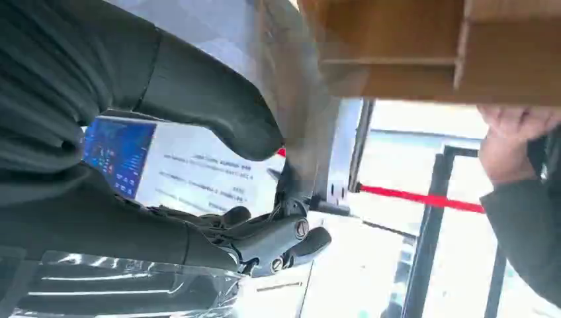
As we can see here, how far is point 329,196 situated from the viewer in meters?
1.285
